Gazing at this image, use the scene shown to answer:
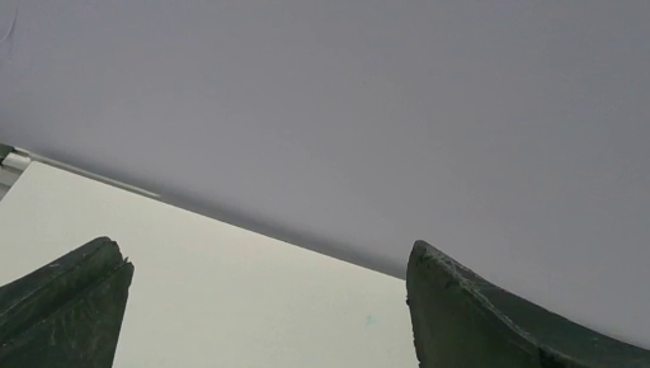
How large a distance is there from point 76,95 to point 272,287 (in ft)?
0.984

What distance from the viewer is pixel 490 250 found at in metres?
0.676

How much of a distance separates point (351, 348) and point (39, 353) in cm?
53.1

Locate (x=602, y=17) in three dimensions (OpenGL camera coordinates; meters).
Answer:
(0.227, 0.138, -0.471)

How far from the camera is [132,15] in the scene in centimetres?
50.5

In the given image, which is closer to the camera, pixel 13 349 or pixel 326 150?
pixel 13 349

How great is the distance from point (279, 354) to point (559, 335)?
508mm

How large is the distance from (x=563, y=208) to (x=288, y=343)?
0.331 meters

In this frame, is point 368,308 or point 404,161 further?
point 368,308

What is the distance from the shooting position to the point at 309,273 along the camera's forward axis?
25.69 inches

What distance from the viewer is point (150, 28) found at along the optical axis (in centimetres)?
51.3

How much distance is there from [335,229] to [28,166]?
0.372m

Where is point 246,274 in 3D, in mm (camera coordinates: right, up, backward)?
(-90, -103, -619)

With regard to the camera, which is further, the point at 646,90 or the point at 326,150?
the point at 326,150

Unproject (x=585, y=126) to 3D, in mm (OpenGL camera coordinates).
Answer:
(247, 55, -544)

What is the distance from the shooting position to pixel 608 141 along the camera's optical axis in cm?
55.4

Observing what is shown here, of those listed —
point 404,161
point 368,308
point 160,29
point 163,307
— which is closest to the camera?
point 160,29

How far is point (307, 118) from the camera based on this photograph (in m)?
0.568

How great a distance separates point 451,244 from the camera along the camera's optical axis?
0.675 meters

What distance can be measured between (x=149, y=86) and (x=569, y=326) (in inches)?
21.00

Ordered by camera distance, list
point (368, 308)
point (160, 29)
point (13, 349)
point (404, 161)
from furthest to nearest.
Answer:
1. point (368, 308)
2. point (404, 161)
3. point (160, 29)
4. point (13, 349)

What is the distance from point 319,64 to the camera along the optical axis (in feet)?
1.717

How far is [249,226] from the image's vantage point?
0.683 metres
